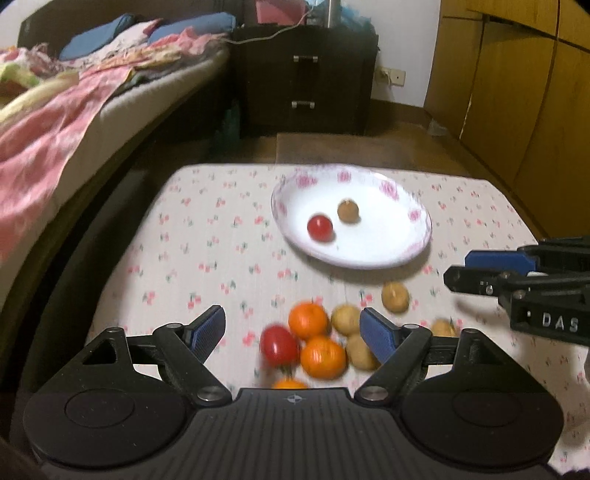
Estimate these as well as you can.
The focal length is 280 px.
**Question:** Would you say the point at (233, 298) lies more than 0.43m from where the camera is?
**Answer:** no

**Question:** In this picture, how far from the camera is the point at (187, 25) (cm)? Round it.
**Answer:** about 73cm

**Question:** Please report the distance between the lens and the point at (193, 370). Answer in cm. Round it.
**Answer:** about 7cm

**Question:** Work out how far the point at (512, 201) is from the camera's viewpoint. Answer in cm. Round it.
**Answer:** about 72cm

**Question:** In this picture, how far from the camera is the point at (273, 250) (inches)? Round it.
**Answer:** about 11in

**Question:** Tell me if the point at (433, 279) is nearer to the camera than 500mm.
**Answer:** yes

